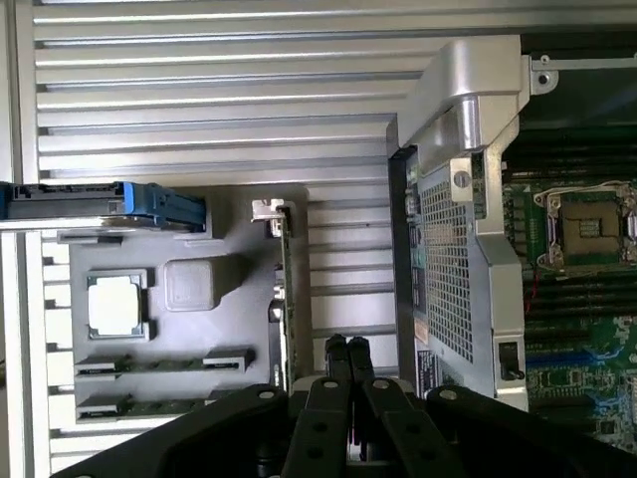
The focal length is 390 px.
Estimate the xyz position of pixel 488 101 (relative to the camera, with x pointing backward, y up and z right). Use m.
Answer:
(-0.203, 0.075, 0.089)

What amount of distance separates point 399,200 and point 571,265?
168 mm

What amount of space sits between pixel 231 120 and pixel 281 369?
22.7 cm

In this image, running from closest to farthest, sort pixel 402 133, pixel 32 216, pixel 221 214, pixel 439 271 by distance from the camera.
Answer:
pixel 32 216
pixel 439 271
pixel 402 133
pixel 221 214

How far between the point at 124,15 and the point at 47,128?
5.08 inches

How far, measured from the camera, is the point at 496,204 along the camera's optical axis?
0.708 feet

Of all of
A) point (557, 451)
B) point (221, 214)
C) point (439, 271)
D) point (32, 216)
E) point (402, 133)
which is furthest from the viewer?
point (221, 214)

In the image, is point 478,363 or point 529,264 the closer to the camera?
point 478,363

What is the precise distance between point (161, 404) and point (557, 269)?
375 millimetres

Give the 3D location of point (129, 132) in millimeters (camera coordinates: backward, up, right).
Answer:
(-361, 103, -174)

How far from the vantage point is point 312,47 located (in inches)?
14.39

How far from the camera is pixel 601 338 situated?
35.4 centimetres

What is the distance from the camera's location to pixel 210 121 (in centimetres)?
36.3

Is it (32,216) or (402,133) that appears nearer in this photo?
(32,216)

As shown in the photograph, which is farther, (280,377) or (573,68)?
(280,377)

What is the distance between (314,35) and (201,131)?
0.139 meters

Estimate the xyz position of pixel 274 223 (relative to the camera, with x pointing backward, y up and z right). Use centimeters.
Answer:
(-28.1, 1.4, -3.1)

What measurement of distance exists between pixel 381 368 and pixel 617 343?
0.217m

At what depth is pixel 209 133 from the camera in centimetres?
36.3

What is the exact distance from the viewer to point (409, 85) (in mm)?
366

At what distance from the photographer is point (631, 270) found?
0.353 meters

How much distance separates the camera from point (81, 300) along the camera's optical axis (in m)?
0.347

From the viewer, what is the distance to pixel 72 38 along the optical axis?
36.3 cm
